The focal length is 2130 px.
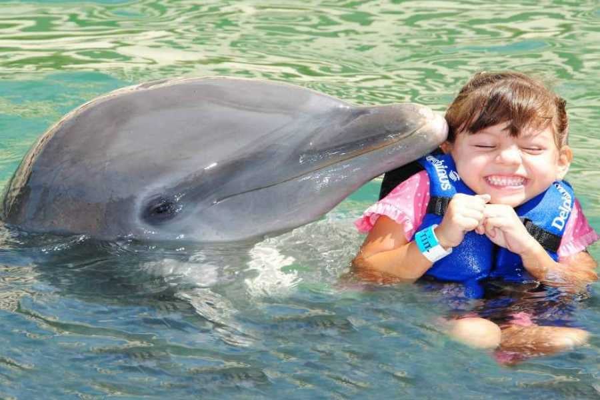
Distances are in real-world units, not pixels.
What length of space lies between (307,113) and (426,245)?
38.4 inches

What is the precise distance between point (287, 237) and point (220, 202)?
0.81 metres

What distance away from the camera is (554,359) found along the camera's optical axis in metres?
9.97

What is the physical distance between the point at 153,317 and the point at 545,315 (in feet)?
6.72

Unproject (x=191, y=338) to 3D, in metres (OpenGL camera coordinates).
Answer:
(-0.52, -0.67, -10.28)

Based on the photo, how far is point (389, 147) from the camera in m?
11.3

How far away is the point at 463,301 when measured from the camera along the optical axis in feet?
38.0

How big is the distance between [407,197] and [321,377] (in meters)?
3.11

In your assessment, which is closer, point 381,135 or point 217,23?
point 381,135

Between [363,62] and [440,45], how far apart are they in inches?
48.3

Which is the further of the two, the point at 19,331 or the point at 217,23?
the point at 217,23

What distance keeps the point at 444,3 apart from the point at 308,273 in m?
16.5

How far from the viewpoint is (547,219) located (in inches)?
488

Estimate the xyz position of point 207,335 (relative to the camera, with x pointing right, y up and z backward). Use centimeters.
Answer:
(-45, -66, -1037)

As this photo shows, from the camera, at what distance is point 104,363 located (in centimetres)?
971

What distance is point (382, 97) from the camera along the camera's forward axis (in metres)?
21.4

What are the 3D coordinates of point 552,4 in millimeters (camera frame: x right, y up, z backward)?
(3302, 2561, -27937)

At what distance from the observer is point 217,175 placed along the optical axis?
11.4 m

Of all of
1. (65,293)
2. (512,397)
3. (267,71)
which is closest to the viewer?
(512,397)

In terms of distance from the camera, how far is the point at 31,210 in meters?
11.9

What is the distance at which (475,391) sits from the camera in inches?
363

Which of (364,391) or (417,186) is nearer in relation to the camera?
(364,391)

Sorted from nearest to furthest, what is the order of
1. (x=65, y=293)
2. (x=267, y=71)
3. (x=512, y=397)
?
1. (x=512, y=397)
2. (x=65, y=293)
3. (x=267, y=71)
